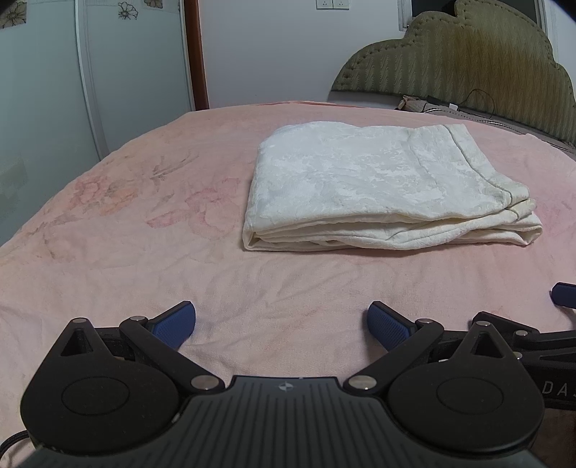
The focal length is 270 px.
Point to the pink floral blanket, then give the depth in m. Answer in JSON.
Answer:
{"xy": [144, 223], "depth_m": 0.227}

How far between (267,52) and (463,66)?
43.42 inches

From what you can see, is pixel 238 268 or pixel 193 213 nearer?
pixel 238 268

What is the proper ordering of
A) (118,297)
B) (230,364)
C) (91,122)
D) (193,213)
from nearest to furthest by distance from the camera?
(230,364)
(118,297)
(193,213)
(91,122)

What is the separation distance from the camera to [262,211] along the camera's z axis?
0.599ft

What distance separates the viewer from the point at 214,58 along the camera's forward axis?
1254 millimetres

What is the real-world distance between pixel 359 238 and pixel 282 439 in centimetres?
15.0

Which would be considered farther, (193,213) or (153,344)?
(193,213)

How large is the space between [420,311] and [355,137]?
8.53 inches

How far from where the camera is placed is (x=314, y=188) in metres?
0.20

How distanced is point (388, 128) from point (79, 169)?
0.85 m

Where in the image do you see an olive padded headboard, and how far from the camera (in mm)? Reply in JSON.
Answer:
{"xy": [468, 61], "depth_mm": 966}

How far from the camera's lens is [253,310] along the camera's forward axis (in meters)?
0.15

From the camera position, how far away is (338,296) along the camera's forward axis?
0.523ft

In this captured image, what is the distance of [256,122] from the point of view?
0.50 meters

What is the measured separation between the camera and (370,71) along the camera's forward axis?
3.803ft

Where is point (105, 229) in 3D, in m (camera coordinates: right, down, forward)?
(-0.178, -0.012, 0.222)

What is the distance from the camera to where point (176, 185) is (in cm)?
28.6

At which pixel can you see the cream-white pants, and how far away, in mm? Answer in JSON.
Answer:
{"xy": [378, 184], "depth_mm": 210}

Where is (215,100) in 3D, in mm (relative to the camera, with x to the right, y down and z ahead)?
(-428, -851, 1425)
